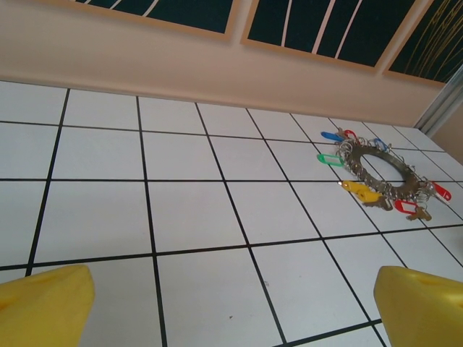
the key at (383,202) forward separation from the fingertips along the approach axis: 30 centimeters
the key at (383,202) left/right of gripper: right
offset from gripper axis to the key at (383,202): right: 23 centimeters, down: 16 centimeters
